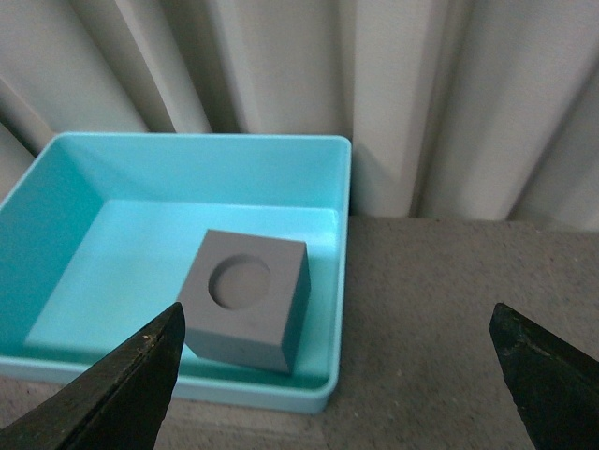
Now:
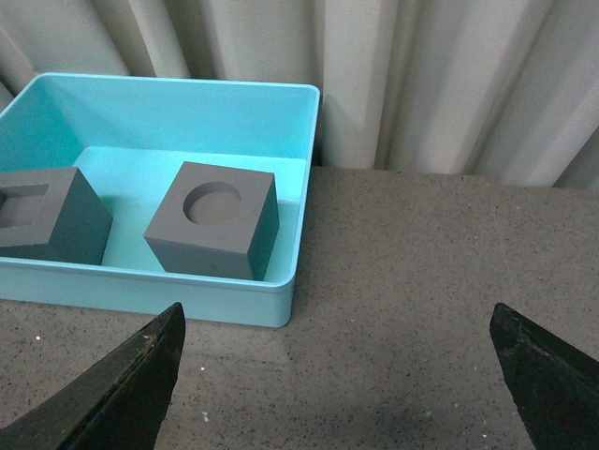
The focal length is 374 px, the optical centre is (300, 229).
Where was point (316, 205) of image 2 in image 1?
[350, 263]
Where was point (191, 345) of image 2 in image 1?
[220, 434]
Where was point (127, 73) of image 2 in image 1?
[144, 126]
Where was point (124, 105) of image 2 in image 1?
[144, 161]
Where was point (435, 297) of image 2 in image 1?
[490, 373]
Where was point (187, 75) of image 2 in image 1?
[208, 128]
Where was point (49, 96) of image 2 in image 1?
[68, 154]
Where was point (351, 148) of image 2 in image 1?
[385, 197]
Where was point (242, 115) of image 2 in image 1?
[267, 168]
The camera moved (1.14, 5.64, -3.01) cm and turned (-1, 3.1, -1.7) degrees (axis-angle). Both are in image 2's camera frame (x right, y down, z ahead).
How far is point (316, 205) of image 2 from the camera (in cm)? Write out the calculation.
Same point in image 1: (350, 263)
Lens distortion: small
With the camera's turn undone = (350, 263) rotated by (1, -3.1, 1.7) degrees = (329, 257)
Disparity in y = 257 - 205 = 52 px
Pixels from centre = 257 - 229 = 28 px
Depth = (focal length * move down - pixels from centre * move ahead) / disparity = (374 * 5.64 - 28 * (-3.01)) / 52 = (2109.36 - (-84.28)) / 52 = 2193.64 / 52 = 42.2 cm
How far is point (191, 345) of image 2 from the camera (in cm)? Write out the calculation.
Same point in image 1: (220, 434)
Lens distortion: small
With the camera's turn undone = (220, 434) rotated by (1, -3.1, 1.7) degrees = (193, 426)
Disparity in y = 426 - 345 = 81 px
Pixels from centre = 426 - 229 = 197 px
Depth = (focal length * move down - pixels from centre * move ahead) / disparity = (374 * 5.64 - 197 * (-3.01)) / 81 = (2109.36 - (-592.97)) / 81 = 2702.33 / 81 = 33.4 cm
